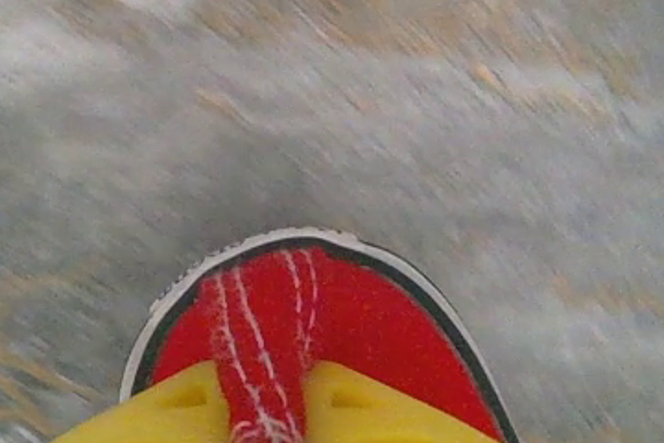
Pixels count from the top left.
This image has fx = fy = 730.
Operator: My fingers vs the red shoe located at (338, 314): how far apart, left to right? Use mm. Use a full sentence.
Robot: Centering the tool tip on the red shoe located at (338, 314) calls for a sideways translation of 10 mm to the right.
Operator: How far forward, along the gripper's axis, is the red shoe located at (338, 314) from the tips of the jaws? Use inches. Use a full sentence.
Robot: Ignoring sideways offset, the red shoe located at (338, 314) is ahead of the fingertips along the approach axis by 0.3 in.
